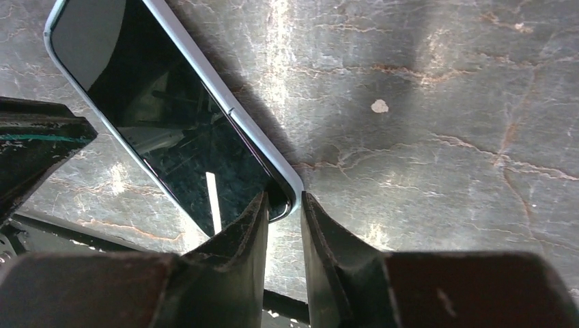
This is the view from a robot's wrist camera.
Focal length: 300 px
Point x=328, y=80 to point x=290, y=178, how far? Measure in centimeters.

5.3 centimetres

From this vantage point, how far off is point x=189, y=219? Measure in centimeters.

20.4 centimetres

Work out how far point x=491, y=184 is from the camera's viewpoint. Measure in centimeters.

13.3 centimetres

How far apart, point to point, are point x=491, y=184 and point x=401, y=146? Measure in centimeters.

4.3 centimetres

